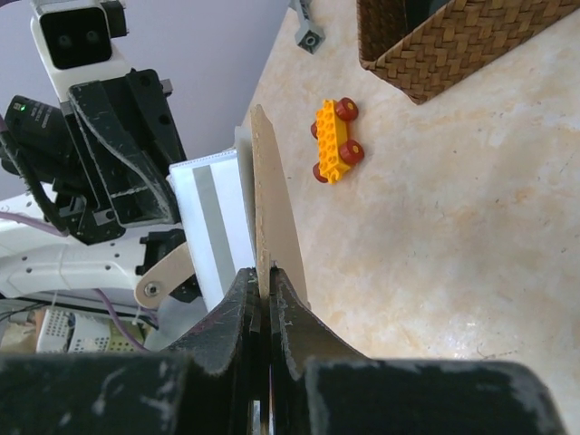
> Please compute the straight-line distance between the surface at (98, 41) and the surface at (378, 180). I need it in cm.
28.8 centimetres
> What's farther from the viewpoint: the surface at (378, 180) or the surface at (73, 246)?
the surface at (73, 246)
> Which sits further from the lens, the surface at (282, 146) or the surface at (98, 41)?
the surface at (282, 146)
